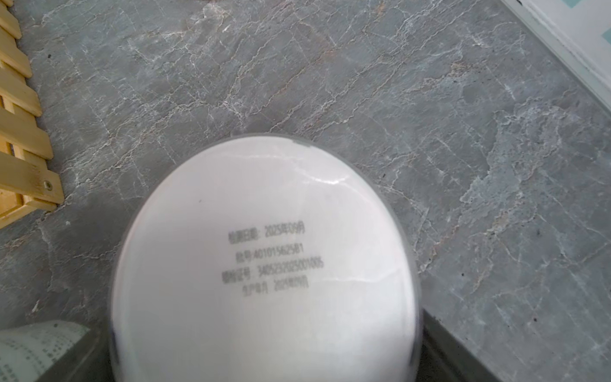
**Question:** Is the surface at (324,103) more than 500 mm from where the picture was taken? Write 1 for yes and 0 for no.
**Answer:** 0

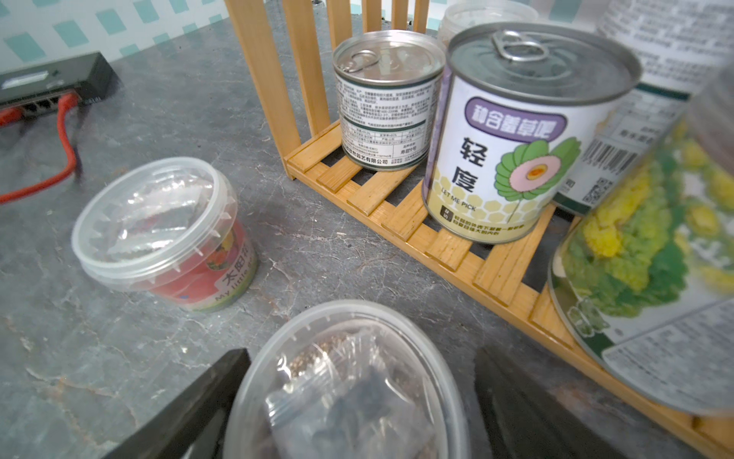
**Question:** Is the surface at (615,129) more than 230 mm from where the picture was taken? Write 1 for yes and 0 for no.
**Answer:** 0

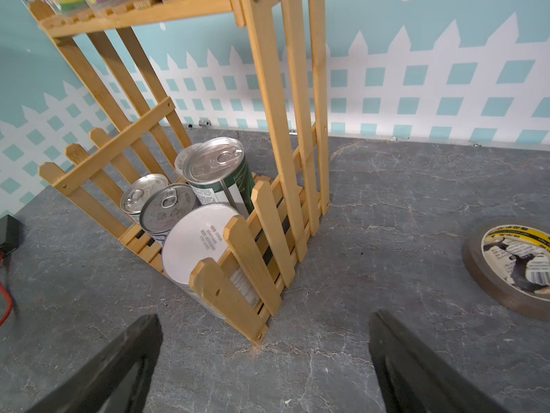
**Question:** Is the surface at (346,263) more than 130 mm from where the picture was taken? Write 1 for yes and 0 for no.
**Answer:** 1

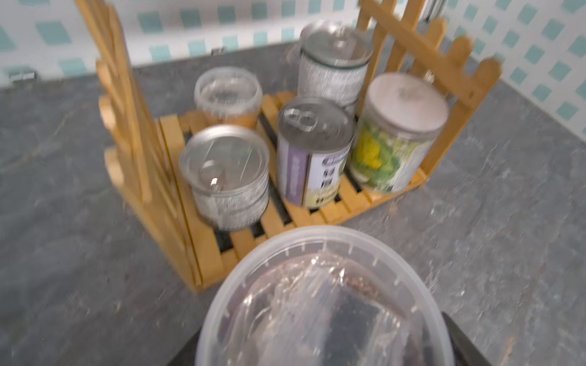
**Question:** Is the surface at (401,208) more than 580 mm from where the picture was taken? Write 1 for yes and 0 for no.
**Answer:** 0

